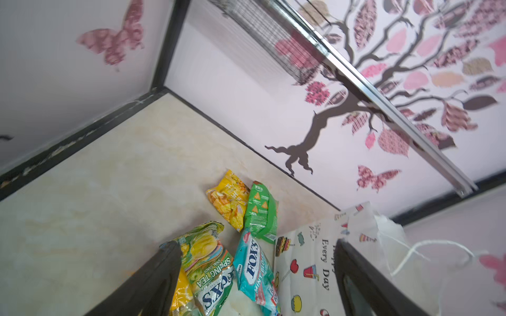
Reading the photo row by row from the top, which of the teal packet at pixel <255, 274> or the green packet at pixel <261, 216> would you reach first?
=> the green packet
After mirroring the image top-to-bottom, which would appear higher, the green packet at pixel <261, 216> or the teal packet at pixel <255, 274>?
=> the teal packet
